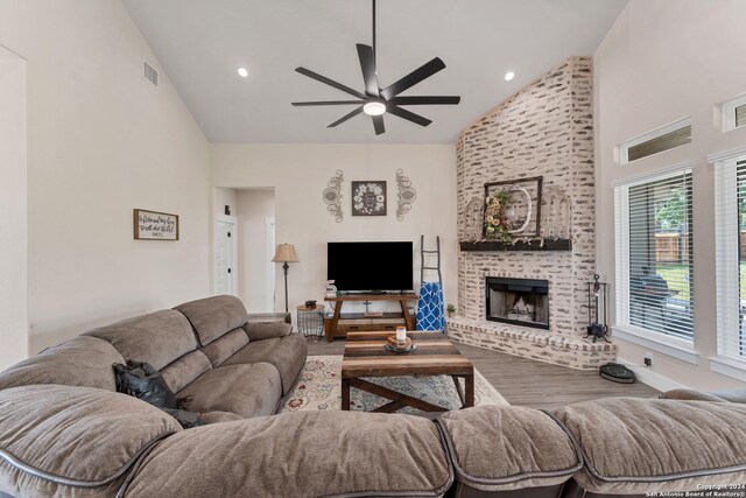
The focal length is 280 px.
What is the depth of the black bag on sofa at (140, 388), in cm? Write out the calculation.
Edge pixels: (112, 369), (174, 393)
Actual size ≈ 37.3 cm
Size in the image = √((174 − 112)² + (393 − 369)²) = 66 px
Distance = focal length × actual size / size in the image = 280 × 37.3 / 66 = 158.2 cm
